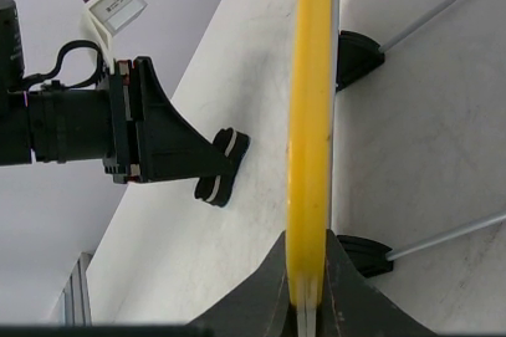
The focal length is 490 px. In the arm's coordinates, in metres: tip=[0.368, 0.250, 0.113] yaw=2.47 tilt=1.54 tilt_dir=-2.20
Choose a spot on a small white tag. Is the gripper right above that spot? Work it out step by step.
Small white tag: pixel (117, 5)
Going straight down, the gripper lands at: (499, 323)
Offset right in the image ≈ -0.167 m
Offset up in the image ≈ 0.263 m
Image right, in the arm's axes = (cos(yaw), sin(yaw)) = (cos(2.47), sin(2.47)) = (-0.783, 0.622)
Image up, in the arm's axes = (-sin(yaw), cos(yaw)) = (-0.622, -0.783)
Move = offset right × image right + offset up × image up = -0.167 × (-0.783, 0.622) + 0.263 × (-0.622, -0.783) = (-0.033, -0.310) m
New position = tip + move = (0.368, 0.250) + (-0.033, -0.310) = (0.335, -0.060) m
Length of the move = √((-0.033)² + (-0.310)²) = 0.312 m
Lined up (within 0.02 m)? 0.312 ≥ 0.02, so no
